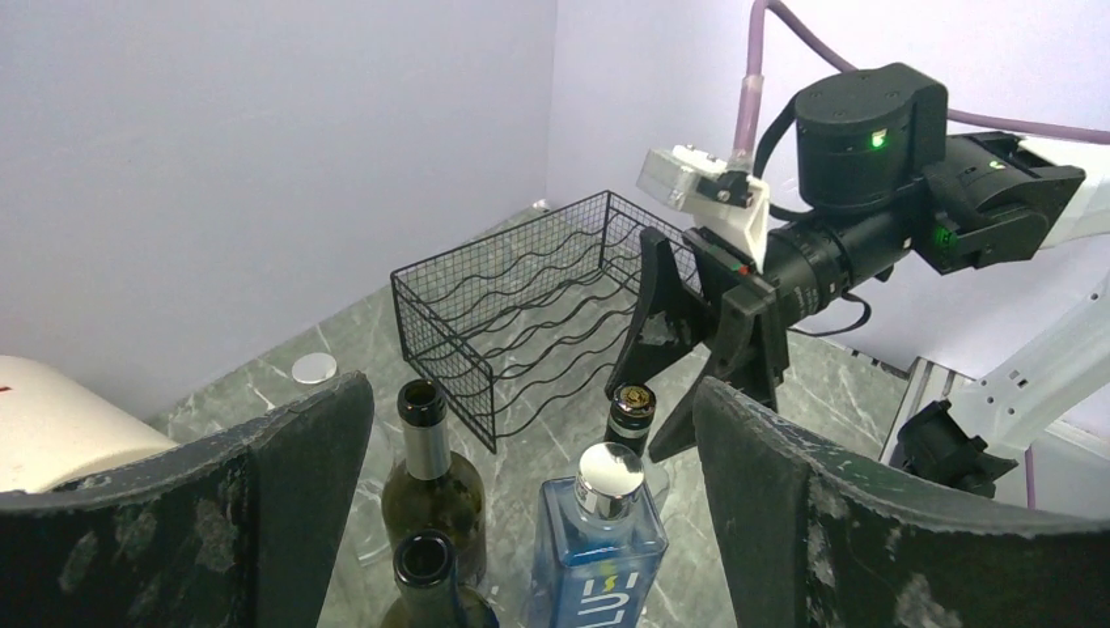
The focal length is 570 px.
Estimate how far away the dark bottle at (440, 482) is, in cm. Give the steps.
Actual span ≈ 6.7 cm
Edge pixels: (385, 484), (480, 482)
Span in pixels = √((480 - 385)² + (484 - 482)²) = 95 px
Depth = focal length × actual span / span in pixels = 570 × 6.7 / 95 = 40.2 cm
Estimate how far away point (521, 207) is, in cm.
109.4
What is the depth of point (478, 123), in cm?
89.7
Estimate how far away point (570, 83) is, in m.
0.974
